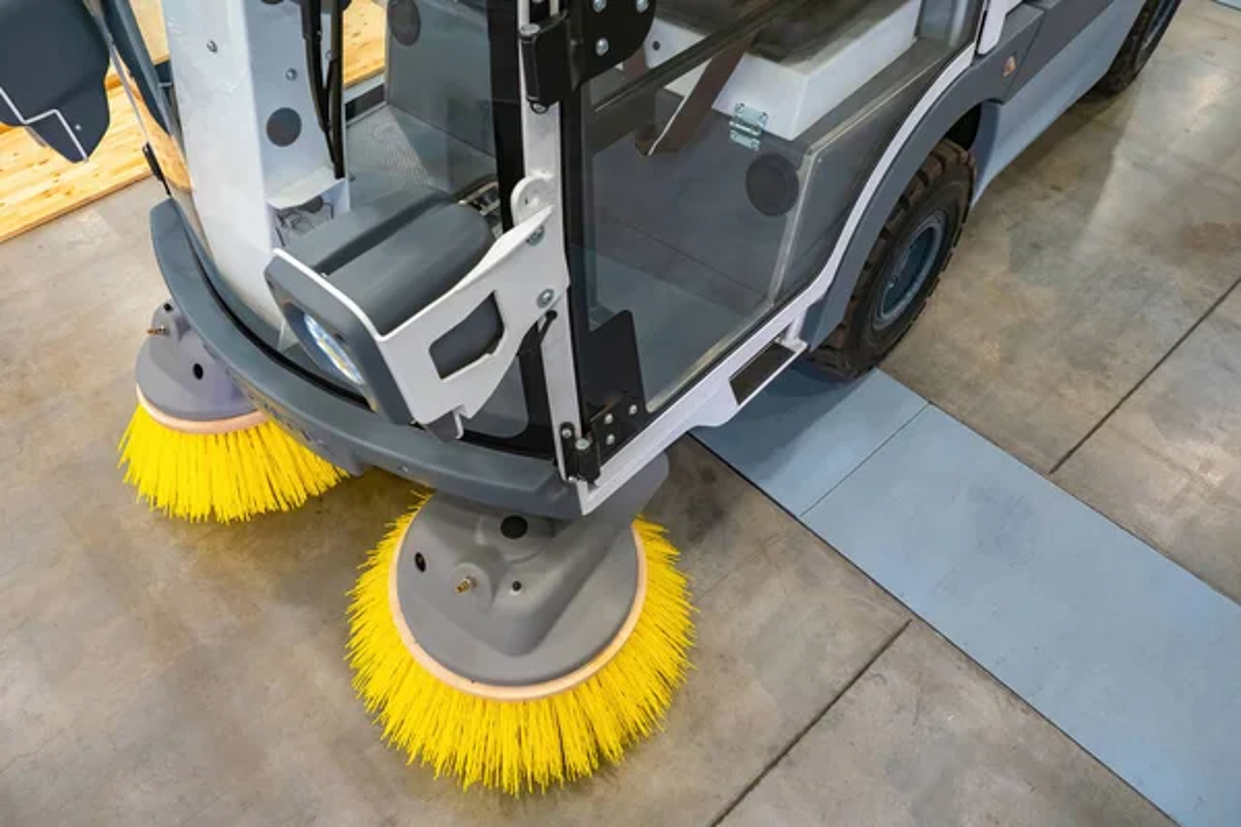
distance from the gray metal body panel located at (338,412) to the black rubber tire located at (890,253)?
approximately 1.43 m
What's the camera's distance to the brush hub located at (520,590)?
approximately 2.90 m
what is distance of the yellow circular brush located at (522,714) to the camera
approximately 2.93 m
